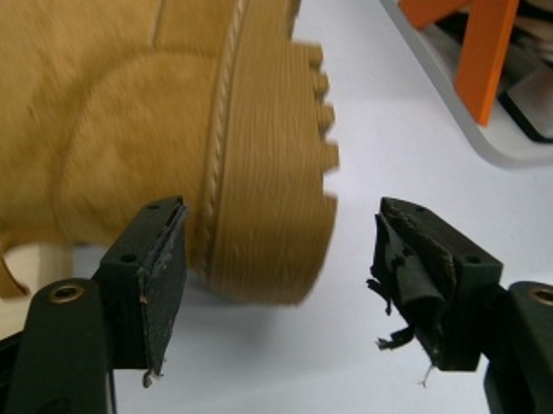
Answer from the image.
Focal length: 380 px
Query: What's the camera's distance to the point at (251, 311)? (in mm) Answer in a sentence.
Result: From the viewpoint of this photo, the point at (251, 311) is 185 millimetres away.
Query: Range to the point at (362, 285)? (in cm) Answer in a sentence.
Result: Along the camera's viewing axis, the point at (362, 285) is 20.5 centimetres out.
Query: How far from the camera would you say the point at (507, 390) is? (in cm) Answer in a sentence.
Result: From where the picture was taken, the point at (507, 390) is about 6.8 centimetres away.
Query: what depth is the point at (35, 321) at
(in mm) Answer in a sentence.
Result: The range from the camera to the point at (35, 321) is 57 millimetres.
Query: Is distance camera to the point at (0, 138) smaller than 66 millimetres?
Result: no
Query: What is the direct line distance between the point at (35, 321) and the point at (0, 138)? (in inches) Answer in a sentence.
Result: A straight line from the point at (35, 321) to the point at (0, 138) would be 3.6 inches long.
